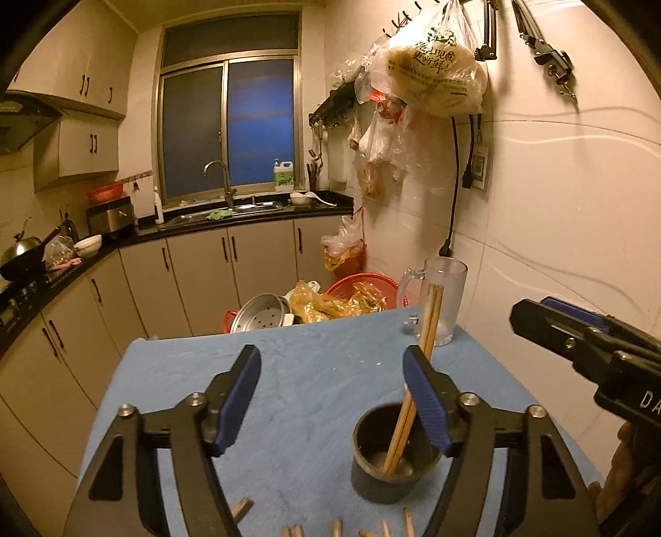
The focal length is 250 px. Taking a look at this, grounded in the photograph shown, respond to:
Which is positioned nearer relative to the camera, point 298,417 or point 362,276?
point 298,417

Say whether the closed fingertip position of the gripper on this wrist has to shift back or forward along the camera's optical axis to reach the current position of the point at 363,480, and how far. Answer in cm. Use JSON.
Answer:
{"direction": "forward", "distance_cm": 4.9}

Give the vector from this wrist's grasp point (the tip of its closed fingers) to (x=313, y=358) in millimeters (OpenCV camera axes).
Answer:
(-28, 91, 286)

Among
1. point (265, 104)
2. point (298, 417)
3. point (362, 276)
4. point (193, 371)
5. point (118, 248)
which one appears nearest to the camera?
point (298, 417)

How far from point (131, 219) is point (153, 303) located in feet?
1.770

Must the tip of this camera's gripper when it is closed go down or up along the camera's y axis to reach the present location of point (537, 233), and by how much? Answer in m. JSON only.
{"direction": "up", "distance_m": 0.133}

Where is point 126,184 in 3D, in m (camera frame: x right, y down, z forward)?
(-1.548, -0.760, 1.356)

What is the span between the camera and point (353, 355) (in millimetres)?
423

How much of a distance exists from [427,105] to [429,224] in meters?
0.379

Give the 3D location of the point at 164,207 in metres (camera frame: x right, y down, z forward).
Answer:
(-1.294, -0.593, 1.613)

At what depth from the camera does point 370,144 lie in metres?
0.809

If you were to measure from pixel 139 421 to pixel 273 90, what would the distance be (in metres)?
2.104

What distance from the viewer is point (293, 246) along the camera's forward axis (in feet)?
4.567

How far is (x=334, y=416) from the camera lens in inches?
12.12

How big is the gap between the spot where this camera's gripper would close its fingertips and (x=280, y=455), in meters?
0.217

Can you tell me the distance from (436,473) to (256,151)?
2.003 metres

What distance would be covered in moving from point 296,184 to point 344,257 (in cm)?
90.8

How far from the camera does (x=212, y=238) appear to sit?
4.112 ft

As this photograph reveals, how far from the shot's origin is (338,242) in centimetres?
122.1

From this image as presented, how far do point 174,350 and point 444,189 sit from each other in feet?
2.337

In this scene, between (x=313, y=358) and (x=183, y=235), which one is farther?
(x=183, y=235)

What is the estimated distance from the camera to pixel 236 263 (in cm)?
135.0

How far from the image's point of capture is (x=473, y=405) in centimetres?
7.1

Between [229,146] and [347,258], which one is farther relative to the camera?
[229,146]

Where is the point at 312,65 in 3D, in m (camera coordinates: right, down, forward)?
(-0.130, -1.657, 1.392)

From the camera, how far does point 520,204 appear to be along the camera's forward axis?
1.287 feet

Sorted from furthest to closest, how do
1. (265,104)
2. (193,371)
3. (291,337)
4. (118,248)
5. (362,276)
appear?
1. (265,104)
2. (118,248)
3. (362,276)
4. (291,337)
5. (193,371)
